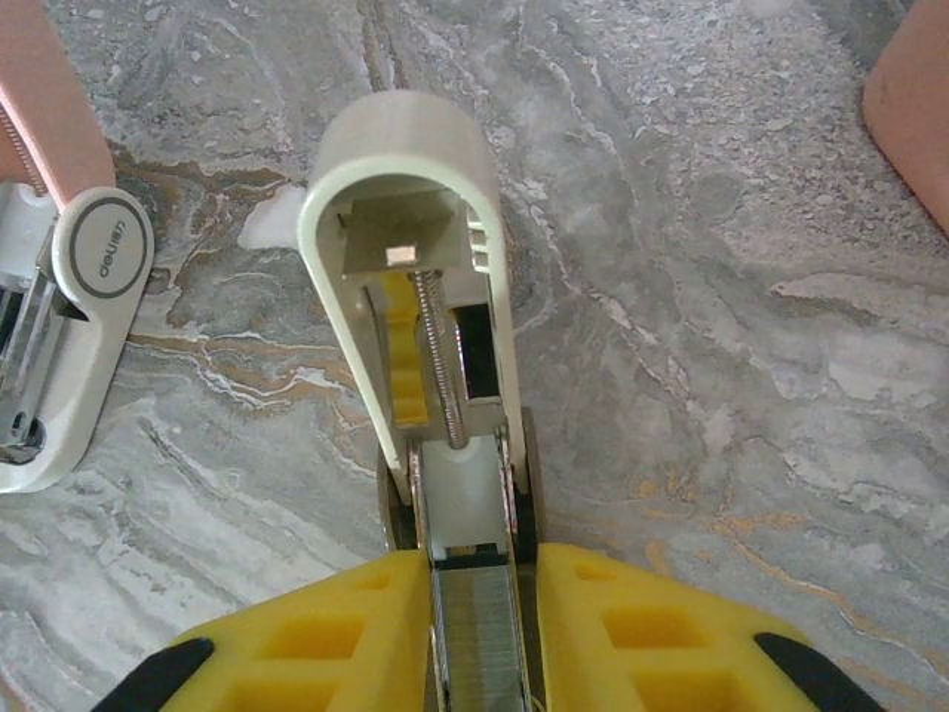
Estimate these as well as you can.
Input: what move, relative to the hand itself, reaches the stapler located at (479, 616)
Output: 1 mm left, 9 mm down, 1 mm back
